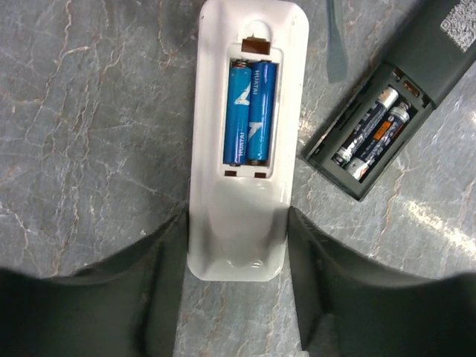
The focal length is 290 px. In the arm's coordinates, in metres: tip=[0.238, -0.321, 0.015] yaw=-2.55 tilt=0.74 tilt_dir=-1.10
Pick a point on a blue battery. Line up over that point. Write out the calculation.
Blue battery: pixel (263, 79)
Going straight down, the gripper lands at: (238, 217)
Gap right in the picture ≈ 0.010 m
Gap up in the picture ≈ 0.065 m
Picture right, in the arm's axes = (cos(yaw), sin(yaw)) = (cos(-2.55), sin(-2.55)) = (-0.830, -0.558)
Picture up, in the arm's axes = (-sin(yaw), cos(yaw)) = (0.558, -0.830)
Move = gap right × picture right + gap up × picture up = 0.010 × (-0.830, -0.558) + 0.065 × (0.558, -0.830) = (0.028, -0.060) m
New position = tip + move = (0.238, -0.321) + (0.028, -0.060) = (0.266, -0.381) m
Distance to move = √(0.028² + (-0.060)²) = 0.066 m
Already lined up (within 0.02 m)? 0.066 ≥ 0.02, so no
